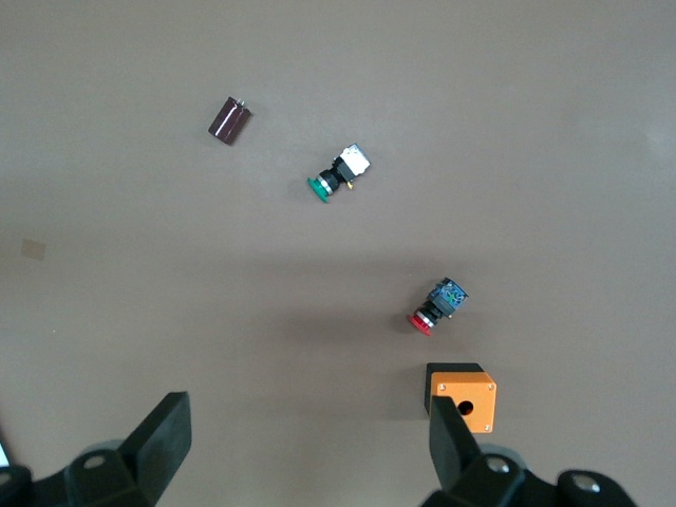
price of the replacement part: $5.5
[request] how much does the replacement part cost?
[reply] the replacement part costs $5.5.
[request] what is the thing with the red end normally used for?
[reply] pressing to control a machine or circuit
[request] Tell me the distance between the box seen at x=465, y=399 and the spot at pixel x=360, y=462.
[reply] About 19.5 centimeters.
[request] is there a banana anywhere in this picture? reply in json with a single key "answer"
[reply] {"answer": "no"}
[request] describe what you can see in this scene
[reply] a few small parts are spread out on a plain greyish surface, including a dark cylinder, two push-button style parts with green and red ends, and an orange and black box with a hole in it. two black gripper fingers reach in from the bottom of the view.
